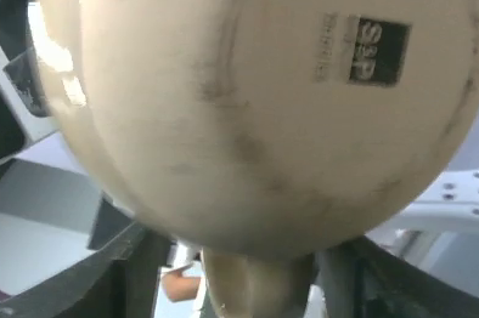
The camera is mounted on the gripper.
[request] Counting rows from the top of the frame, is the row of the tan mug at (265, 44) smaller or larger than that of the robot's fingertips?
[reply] smaller
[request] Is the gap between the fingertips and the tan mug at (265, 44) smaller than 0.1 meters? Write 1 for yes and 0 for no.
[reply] 1
